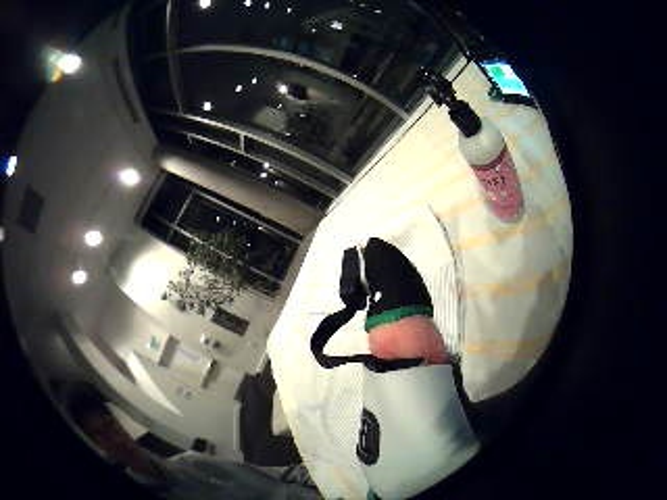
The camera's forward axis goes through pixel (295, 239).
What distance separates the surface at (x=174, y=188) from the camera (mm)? ~3187 millimetres
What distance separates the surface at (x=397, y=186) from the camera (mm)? ~402 millimetres
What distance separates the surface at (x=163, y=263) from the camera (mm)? ~2596 millimetres
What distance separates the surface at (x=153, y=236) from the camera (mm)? ~2675 millimetres
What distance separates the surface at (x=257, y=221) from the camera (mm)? ~3498 millimetres
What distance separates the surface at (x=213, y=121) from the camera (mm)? ~1854 millimetres
